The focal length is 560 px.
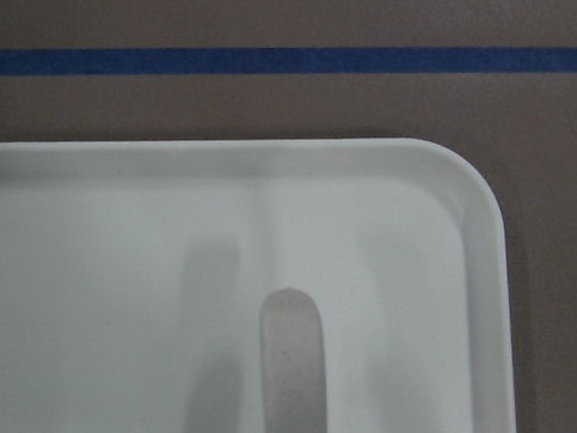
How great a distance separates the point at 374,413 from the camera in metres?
0.193

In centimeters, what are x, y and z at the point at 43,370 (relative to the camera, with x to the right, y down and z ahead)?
(-8.3, 5.2, 18.4)

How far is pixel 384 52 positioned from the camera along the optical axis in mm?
210

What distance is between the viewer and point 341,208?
200 millimetres

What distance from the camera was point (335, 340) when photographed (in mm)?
194

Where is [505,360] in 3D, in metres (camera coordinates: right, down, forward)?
(0.071, 0.047, 0.187)

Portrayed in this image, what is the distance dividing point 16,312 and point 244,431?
8.8 centimetres

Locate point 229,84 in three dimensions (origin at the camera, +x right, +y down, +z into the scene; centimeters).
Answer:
(-2.2, -4.9, 20.3)

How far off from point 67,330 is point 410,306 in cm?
11.9

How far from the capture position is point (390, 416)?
193mm

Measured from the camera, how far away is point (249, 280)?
0.194 m

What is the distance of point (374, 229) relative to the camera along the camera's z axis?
7.87 inches

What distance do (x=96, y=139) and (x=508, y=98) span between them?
15.2cm

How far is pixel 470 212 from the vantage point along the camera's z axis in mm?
198

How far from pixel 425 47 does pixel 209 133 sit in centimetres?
8.7

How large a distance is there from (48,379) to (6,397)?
1.5 centimetres

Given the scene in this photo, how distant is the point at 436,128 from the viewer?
208 millimetres

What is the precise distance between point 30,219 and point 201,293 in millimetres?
65
